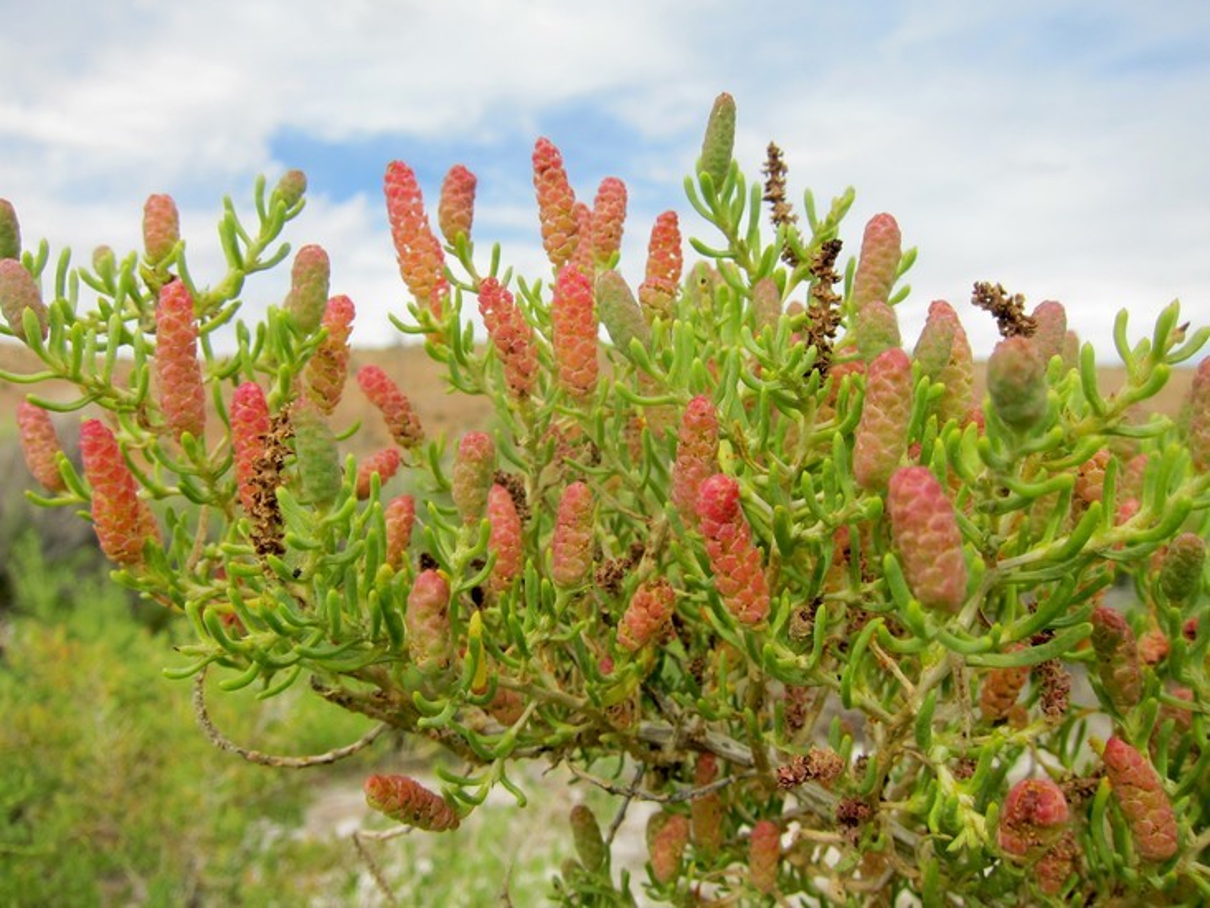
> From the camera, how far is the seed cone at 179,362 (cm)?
25.2 centimetres
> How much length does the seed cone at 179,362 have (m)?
0.022 metres
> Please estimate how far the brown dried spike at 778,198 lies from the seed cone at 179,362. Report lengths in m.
0.099 metres
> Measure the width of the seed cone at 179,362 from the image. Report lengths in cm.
0.6 centimetres
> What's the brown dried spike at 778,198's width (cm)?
0.3 centimetres
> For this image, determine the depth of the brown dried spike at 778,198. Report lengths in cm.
27.9 centimetres
